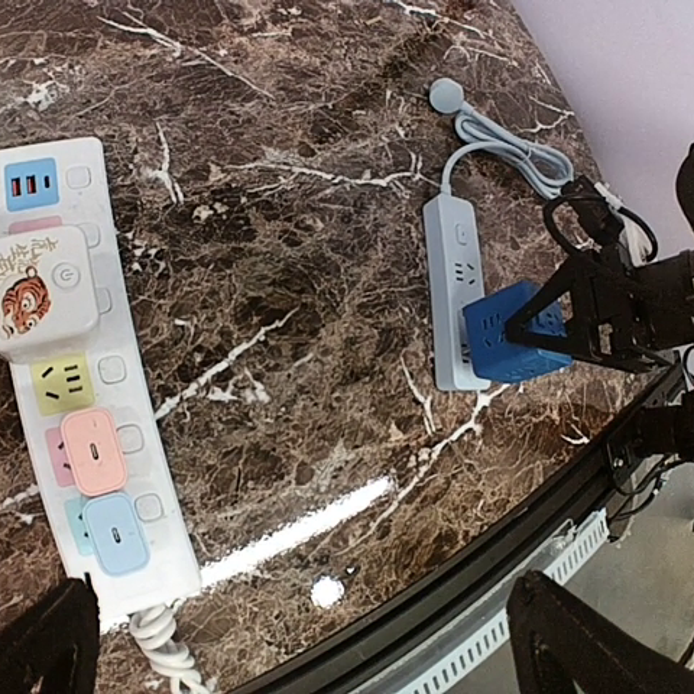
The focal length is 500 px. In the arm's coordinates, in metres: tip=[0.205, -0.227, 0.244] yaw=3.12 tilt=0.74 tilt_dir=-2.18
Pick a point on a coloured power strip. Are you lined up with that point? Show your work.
Coloured power strip: at (120, 379)
Where the gripper would land if lowered vertically: (151, 499)
Offset right in the image ≈ -0.019 m
Offset up in the image ≈ 0.070 m
Image right, in the arm's axes = (cos(yaw), sin(yaw)) = (cos(3.12), sin(3.12)) = (-1.000, 0.022)
Image up, in the arm's axes = (-sin(yaw), cos(yaw)) = (-0.022, -1.000)
Move = offset right × image right + offset up × image up = -0.019 × (-1.000, 0.022) + 0.070 × (-0.022, -1.000) = (0.017, -0.070) m
Goal = tip + move = (0.205, -0.227) + (0.017, -0.070) = (0.222, -0.297) m
Length of the move = √(0.017² + (-0.070)²) = 0.072 m
Lined up (within 0.02 m)? 0.072 ≥ 0.02, so no
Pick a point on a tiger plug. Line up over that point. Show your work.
Tiger plug: at (36, 294)
Where the gripper would land if lowered vertically: (151, 499)
Offset right in the image ≈ -0.067 m
Offset up in the image ≈ 0.101 m
Image right, in the arm's axes = (cos(yaw), sin(yaw)) = (cos(3.12), sin(3.12)) = (-1.000, 0.022)
Image up, in the arm's axes = (-sin(yaw), cos(yaw)) = (-0.022, -1.000)
Move = offset right × image right + offset up × image up = -0.067 × (-1.000, 0.022) + 0.101 × (-0.022, -1.000) = (0.065, -0.102) m
Goal = tip + move = (0.205, -0.227) + (0.065, -0.102) = (0.270, -0.329) m
Length of the move = √(0.065² + (-0.102)²) = 0.121 m
Already lined up (within 0.02 m)? 0.121 ≥ 0.02, so no
